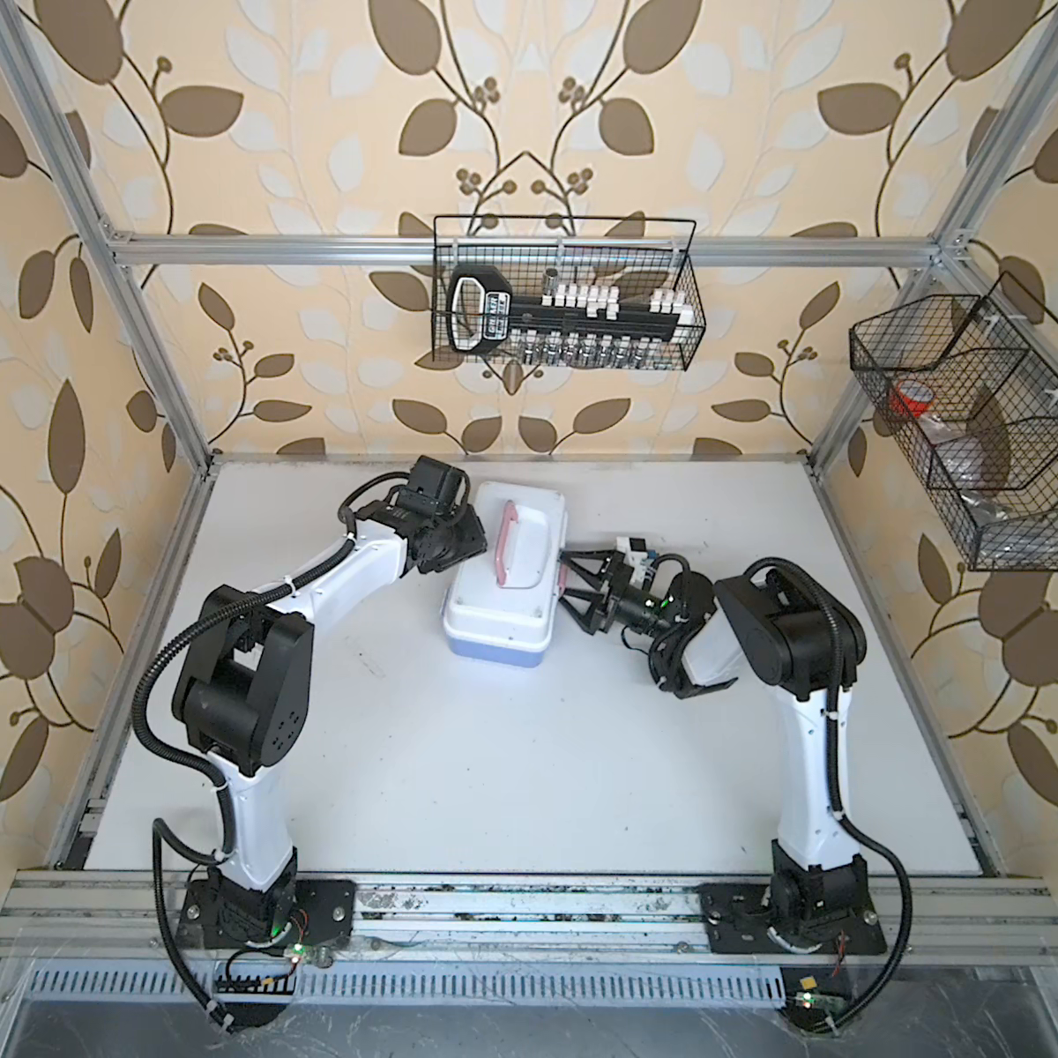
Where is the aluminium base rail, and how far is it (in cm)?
(39, 918), 76.5 cm
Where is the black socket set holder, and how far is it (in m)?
(562, 324), 0.851 m
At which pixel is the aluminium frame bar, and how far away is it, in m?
(414, 253), 0.914 m
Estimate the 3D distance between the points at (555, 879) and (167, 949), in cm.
44.8
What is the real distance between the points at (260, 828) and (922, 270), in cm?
112.5
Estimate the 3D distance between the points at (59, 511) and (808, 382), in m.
1.182
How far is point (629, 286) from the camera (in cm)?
96.8
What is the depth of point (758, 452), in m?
1.263
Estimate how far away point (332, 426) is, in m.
1.211
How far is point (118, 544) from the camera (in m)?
1.009
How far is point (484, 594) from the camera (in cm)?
90.1
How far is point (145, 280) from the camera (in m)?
0.995
